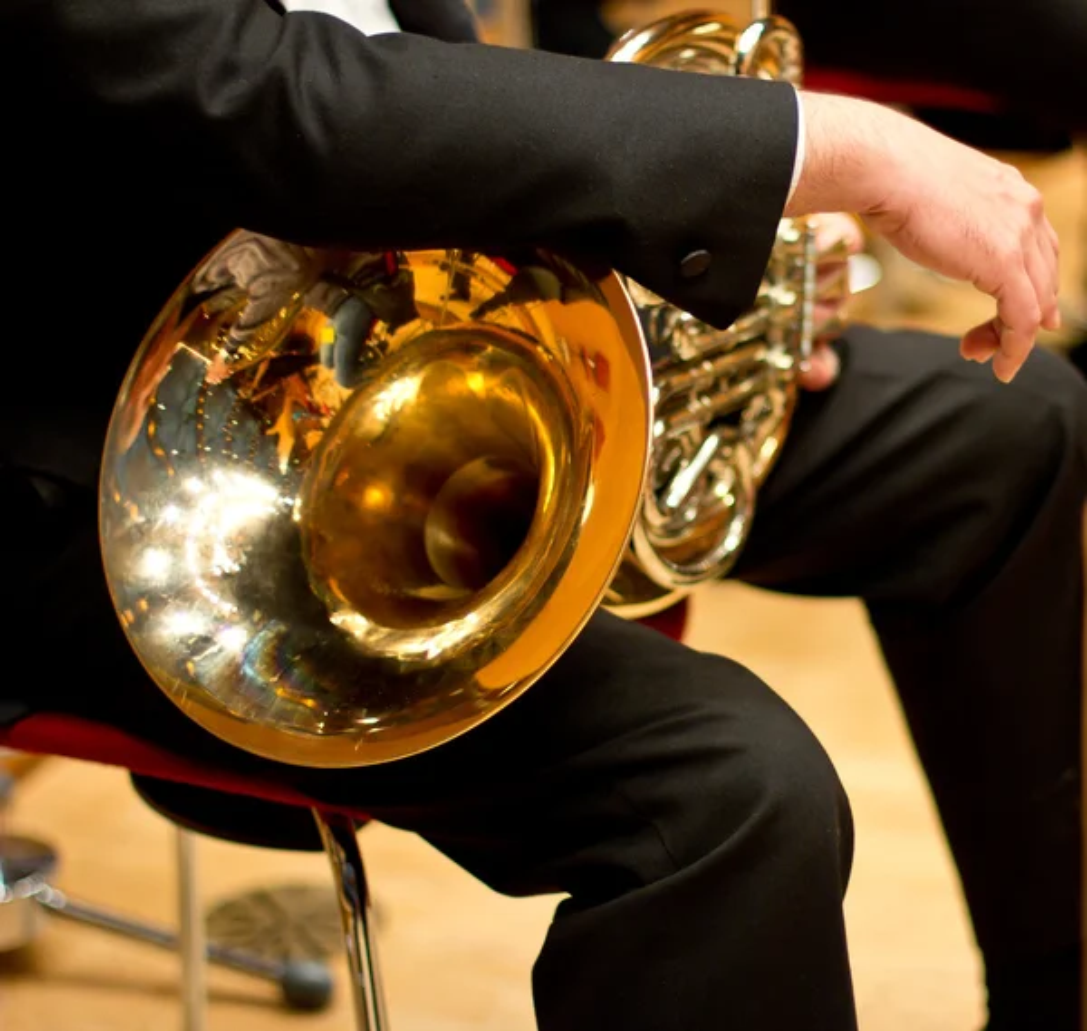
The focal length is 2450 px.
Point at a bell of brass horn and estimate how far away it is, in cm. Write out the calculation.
Position in the image: (372, 488)
Opposite edges: (138, 651), (627, 308)
Size in pixels = sqrt((627 - 138)^2 + (651 - 308)^2) = 597 px
Physical size ≈ 30.0 cm
Distance from the camera = focal length * physical size / size in pixels = 2450 * 30.0 / 597 = 123.1 cm
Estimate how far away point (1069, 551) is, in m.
1.507
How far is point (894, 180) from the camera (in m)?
1.203
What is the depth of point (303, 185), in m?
1.144
